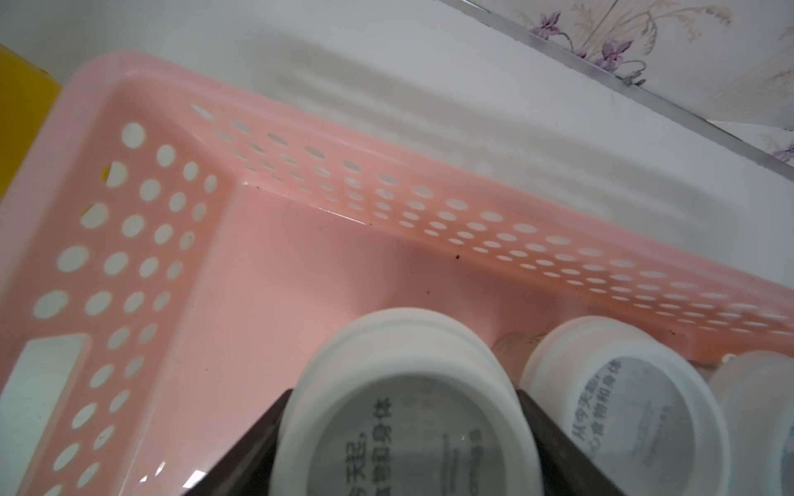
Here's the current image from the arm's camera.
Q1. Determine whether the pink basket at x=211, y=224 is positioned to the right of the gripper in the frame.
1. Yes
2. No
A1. 2

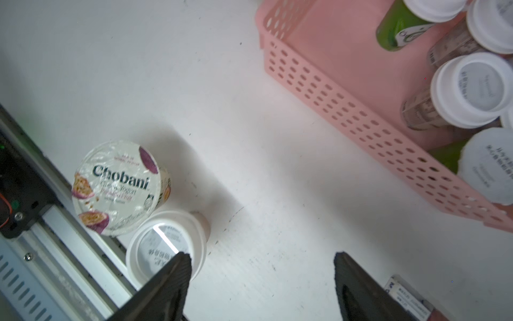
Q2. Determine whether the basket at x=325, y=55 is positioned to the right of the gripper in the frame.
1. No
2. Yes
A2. 2

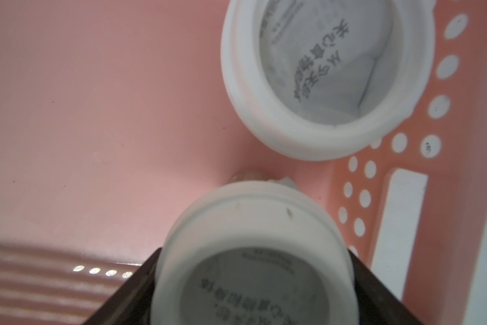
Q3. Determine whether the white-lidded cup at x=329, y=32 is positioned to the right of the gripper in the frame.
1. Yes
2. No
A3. 1

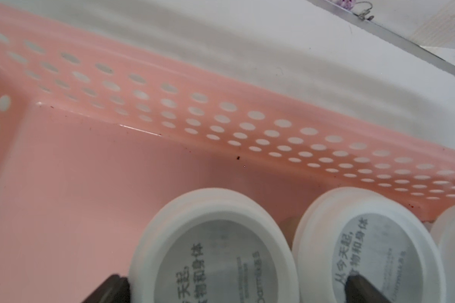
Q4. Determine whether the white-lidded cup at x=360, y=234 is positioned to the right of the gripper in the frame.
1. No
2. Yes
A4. 2

